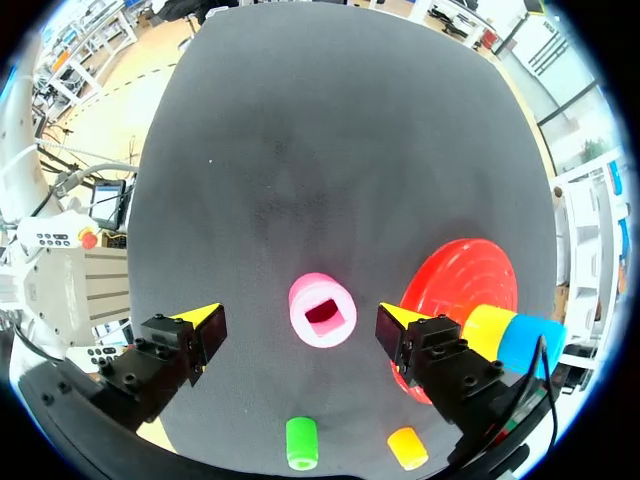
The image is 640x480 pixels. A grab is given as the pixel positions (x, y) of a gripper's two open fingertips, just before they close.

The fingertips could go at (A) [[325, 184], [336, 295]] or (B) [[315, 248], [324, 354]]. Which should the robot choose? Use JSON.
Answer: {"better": "B", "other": "finger_hits_object"}

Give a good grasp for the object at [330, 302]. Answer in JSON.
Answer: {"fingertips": [[279, 320], [358, 289]]}

